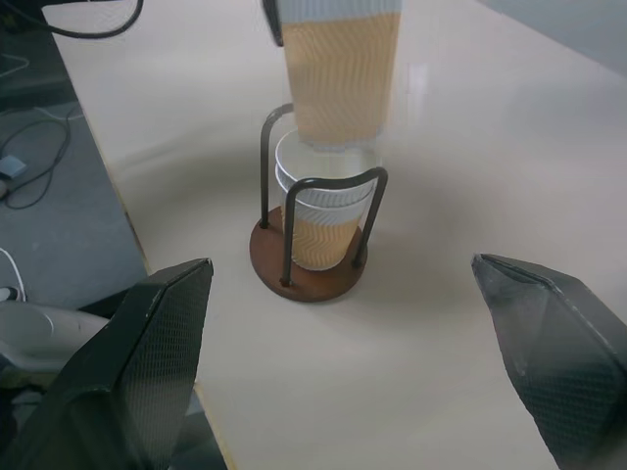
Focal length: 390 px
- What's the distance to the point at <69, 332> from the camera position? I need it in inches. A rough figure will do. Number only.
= 16
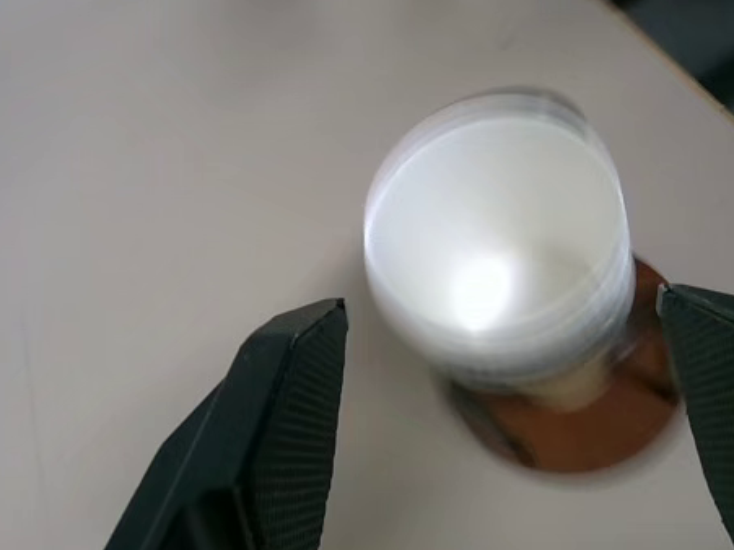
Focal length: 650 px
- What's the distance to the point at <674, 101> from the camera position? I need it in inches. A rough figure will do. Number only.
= 11
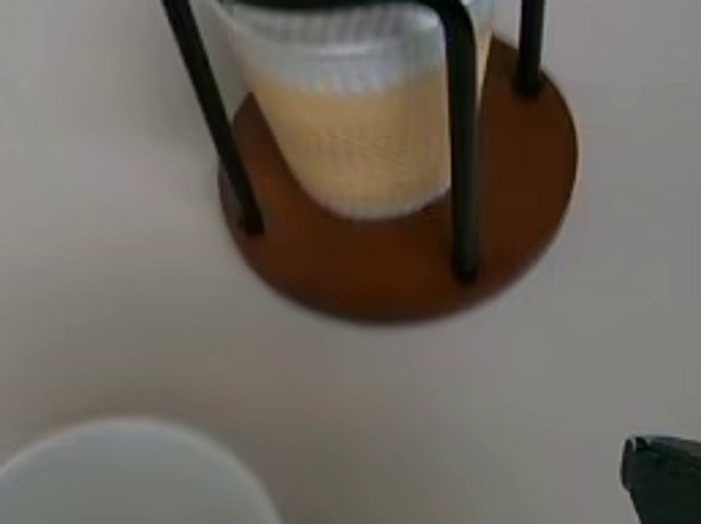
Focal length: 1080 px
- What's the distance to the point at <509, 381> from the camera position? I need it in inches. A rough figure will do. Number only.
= 12
